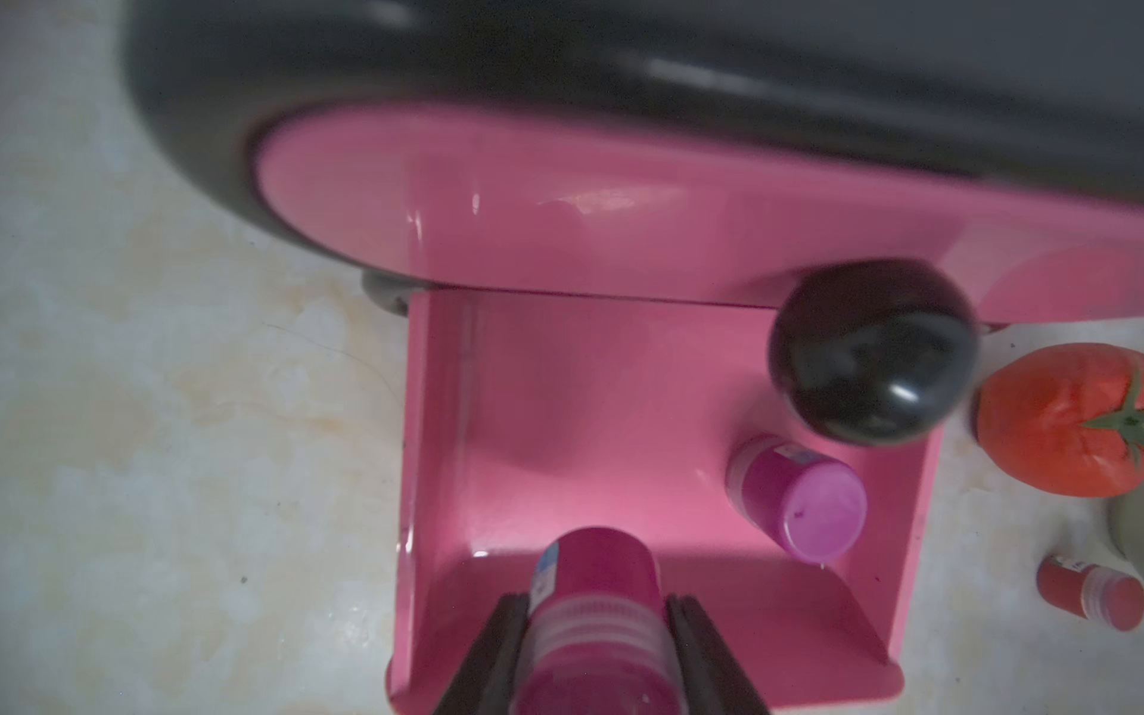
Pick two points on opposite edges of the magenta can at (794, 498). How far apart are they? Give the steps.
Real span ≈ 3.1 cm
Opposite edges: (766, 533), (829, 456)
Span in the image = √((829 − 766)² + (533 − 456)²) = 99 px
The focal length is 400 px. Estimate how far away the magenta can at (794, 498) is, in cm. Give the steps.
Distance from the camera = focal length × real span ÷ span in the image = 400 × 3.1 ÷ 99 = 12.5 cm
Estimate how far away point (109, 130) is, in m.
0.174
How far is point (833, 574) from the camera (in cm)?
16.3
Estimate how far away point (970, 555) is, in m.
0.260
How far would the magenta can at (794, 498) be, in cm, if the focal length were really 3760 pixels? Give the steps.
Distance from the camera = focal length × real span ÷ span in the image = 3760 × 3.1 ÷ 99 = 117.7 cm
